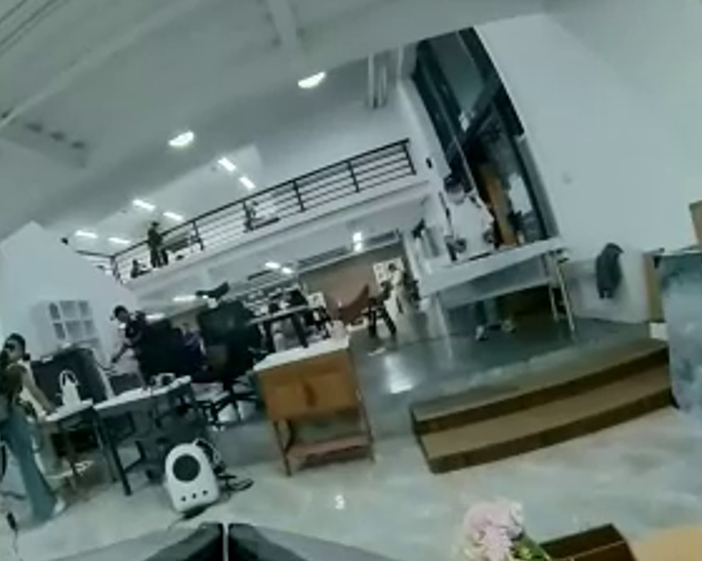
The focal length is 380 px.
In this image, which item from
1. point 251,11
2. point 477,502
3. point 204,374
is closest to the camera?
point 477,502

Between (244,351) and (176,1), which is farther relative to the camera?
(244,351)

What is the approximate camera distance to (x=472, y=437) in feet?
6.830

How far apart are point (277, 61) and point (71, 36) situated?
142.0cm

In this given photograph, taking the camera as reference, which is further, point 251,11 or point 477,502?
point 251,11

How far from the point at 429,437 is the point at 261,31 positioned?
2834 millimetres

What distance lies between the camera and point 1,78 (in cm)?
151.5

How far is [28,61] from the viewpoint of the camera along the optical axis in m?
1.553

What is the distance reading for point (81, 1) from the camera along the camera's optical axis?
4.736 ft

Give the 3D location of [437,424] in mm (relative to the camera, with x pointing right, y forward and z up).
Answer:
(554, 2265, -851)

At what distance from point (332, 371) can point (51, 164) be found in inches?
108.54

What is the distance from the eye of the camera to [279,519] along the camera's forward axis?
1.723 meters

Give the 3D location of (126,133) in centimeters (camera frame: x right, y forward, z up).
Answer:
(-169.5, 260.7, 124.8)

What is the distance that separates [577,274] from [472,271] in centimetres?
96.5

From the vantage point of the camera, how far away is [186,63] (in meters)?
2.359

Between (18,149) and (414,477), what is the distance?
3310 mm

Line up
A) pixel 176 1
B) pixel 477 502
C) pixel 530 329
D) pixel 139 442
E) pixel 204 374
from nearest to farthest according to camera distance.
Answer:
pixel 477 502, pixel 176 1, pixel 139 442, pixel 204 374, pixel 530 329

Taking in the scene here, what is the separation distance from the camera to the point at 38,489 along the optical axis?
1940mm

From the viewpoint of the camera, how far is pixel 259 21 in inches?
89.65

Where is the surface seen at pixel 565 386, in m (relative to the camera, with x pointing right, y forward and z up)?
(1.335, 2.262, -0.596)

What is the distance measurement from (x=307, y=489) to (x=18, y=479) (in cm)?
232.2

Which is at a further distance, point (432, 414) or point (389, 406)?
point (389, 406)

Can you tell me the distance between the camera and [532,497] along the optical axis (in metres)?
1.514
